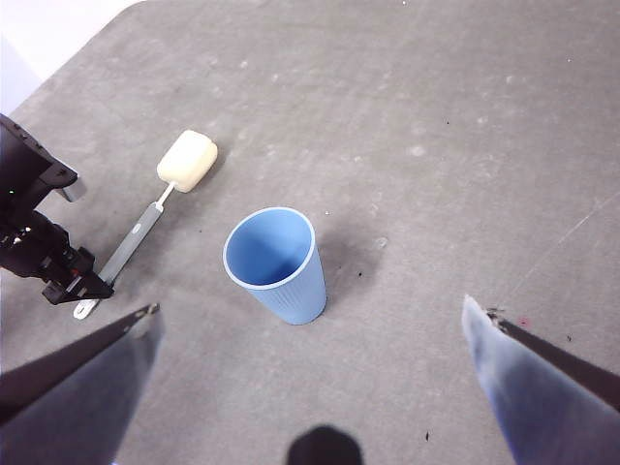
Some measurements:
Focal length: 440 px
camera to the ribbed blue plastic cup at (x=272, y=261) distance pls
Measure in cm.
43.5 centimeters

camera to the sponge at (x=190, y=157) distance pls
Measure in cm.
56.2 centimeters

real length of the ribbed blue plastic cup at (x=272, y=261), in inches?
4.2 inches

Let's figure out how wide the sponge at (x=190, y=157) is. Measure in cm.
5.4 centimeters

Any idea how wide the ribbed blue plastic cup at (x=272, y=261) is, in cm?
7.6 centimeters

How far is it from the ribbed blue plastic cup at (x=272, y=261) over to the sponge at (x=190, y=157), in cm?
21.4 centimeters

